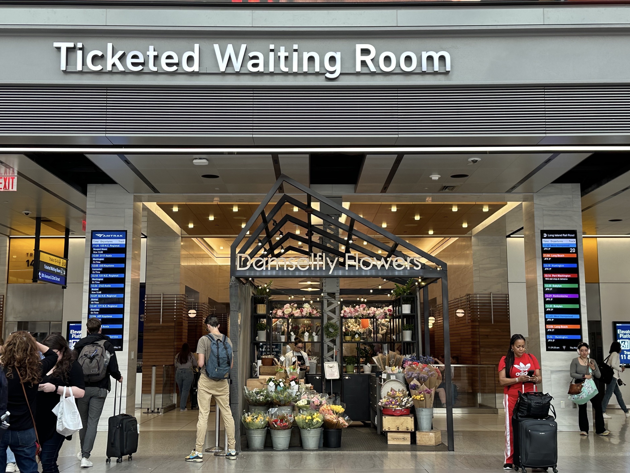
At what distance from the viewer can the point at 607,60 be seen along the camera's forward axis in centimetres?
820

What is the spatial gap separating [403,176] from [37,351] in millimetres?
6715

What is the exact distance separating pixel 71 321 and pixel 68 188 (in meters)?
6.05

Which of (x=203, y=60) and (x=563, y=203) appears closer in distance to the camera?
(x=203, y=60)

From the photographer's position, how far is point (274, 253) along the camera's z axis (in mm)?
13369

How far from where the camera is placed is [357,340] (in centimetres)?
1161

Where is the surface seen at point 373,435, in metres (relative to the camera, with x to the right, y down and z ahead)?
(0.92, 3.12, 10.01)

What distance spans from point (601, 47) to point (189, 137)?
5.43 meters

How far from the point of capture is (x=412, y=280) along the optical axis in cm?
1089

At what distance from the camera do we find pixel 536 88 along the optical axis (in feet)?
26.9

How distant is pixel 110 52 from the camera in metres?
8.10

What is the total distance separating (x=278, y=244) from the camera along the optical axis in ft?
38.5

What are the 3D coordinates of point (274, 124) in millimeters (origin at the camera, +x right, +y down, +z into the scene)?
(-527, -1452, 8244)

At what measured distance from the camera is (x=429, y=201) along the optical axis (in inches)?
485

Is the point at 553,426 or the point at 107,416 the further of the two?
the point at 107,416

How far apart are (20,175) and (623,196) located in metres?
10.7

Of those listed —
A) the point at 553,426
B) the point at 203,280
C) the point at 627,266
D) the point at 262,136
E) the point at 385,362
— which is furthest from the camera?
the point at 203,280

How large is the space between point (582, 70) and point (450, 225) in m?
7.41

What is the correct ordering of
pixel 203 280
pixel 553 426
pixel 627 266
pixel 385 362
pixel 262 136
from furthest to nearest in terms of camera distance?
1. pixel 203 280
2. pixel 627 266
3. pixel 385 362
4. pixel 262 136
5. pixel 553 426

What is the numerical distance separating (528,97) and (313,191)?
316 centimetres

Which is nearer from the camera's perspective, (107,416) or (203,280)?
(107,416)

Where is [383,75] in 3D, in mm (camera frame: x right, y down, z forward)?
(885, -2089, 8256)

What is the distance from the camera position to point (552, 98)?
323 inches
